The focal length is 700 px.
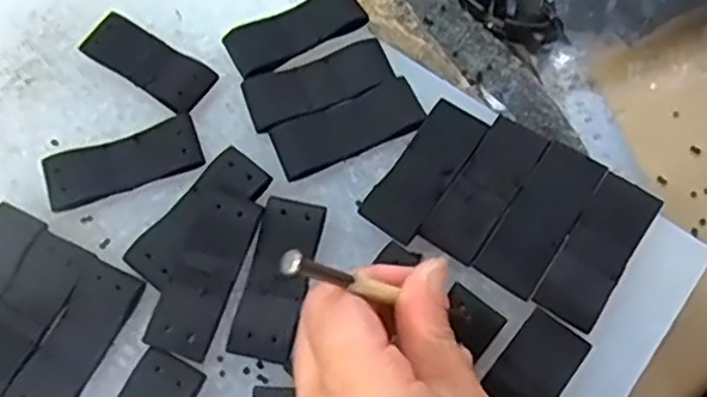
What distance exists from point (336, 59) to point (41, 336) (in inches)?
6.78

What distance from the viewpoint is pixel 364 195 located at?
0.992ft

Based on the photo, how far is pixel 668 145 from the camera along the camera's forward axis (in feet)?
1.124

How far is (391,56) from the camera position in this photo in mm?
325

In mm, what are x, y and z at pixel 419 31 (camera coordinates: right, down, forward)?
(34, -85, 360)

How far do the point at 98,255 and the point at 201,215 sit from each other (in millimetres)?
48

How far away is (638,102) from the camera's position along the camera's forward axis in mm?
353

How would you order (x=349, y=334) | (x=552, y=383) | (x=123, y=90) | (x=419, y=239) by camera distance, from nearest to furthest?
(x=349, y=334) < (x=552, y=383) < (x=419, y=239) < (x=123, y=90)

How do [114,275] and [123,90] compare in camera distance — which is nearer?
[114,275]

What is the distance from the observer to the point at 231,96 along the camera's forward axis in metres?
0.325

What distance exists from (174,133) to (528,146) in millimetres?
155

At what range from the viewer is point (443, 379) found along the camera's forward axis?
21.7 centimetres

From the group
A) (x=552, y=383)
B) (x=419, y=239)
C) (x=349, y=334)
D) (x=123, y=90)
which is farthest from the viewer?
(x=123, y=90)

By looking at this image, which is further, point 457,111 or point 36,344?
point 457,111

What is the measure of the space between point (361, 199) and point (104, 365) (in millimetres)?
124

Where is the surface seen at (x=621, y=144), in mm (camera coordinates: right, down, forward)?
(131, -27, 344)

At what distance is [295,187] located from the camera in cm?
30.3

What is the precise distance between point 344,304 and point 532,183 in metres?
0.120

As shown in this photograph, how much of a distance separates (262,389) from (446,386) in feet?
0.265

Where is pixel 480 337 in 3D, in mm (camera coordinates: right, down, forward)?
(49, 53, 269)

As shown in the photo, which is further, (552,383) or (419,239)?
(419,239)

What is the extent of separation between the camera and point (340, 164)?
0.308 m

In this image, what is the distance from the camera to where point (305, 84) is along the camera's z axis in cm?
32.0
